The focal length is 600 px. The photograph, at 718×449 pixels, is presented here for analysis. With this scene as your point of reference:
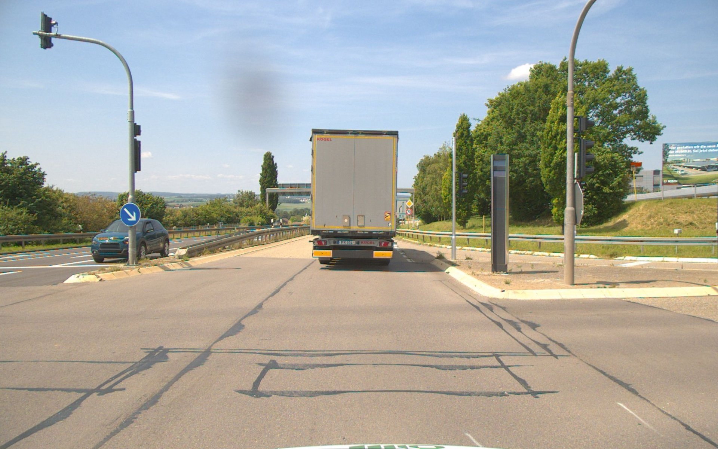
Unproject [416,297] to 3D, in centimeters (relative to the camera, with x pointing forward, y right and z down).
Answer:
(1184, 101, 143)

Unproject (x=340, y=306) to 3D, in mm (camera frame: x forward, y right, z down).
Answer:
(10499, -431, 1420)

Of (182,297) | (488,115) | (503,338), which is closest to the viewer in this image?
(503,338)

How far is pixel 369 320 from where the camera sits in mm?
9104

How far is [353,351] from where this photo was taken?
275 inches

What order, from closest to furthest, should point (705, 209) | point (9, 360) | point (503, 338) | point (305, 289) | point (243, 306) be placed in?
point (9, 360) → point (503, 338) → point (243, 306) → point (305, 289) → point (705, 209)

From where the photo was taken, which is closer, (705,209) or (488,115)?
(705,209)

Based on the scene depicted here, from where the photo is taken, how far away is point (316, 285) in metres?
13.8

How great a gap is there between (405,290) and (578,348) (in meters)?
5.84

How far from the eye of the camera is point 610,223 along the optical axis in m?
37.8

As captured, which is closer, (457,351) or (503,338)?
(457,351)

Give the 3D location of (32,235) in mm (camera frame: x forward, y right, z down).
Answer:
(36380, -20020, 815)

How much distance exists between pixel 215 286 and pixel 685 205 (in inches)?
1211

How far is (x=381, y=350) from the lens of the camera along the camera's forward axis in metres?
7.10

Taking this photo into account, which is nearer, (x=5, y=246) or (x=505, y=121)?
(x=5, y=246)

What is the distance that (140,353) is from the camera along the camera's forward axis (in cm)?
680

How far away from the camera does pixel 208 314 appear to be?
31.2 ft

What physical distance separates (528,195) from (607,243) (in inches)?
874

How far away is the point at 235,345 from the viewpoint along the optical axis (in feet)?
23.8

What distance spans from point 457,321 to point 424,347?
6.07 ft

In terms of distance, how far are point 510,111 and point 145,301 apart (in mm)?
43515

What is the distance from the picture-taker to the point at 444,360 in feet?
21.8

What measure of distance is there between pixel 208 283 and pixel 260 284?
4.04 feet
